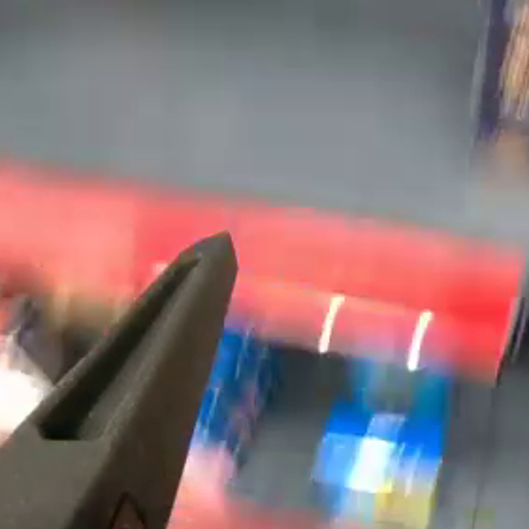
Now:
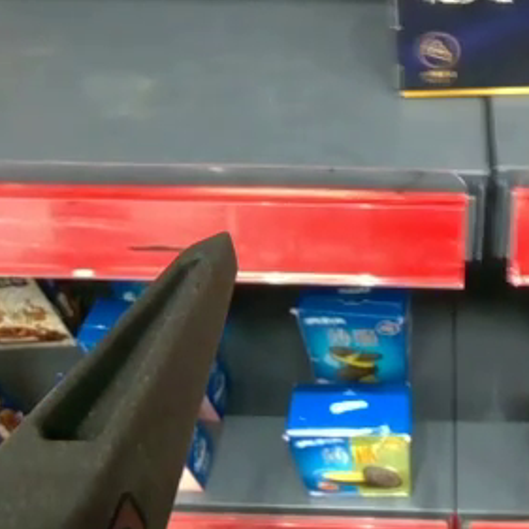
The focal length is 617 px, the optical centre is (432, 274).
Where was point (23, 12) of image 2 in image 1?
[145, 51]
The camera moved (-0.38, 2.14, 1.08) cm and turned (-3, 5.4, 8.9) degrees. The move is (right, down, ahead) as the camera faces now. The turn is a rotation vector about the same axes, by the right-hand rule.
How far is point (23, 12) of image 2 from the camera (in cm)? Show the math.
Match in image 1: (145, 51)
Lens distortion: too large to triangulate
Depth by eye ≈ 32.8 cm
